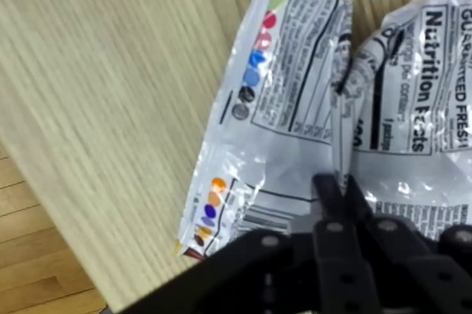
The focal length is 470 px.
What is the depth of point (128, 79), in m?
0.18
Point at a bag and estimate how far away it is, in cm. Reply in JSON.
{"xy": [278, 164], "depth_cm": 17.1}
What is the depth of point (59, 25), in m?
0.17
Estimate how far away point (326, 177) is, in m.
0.16
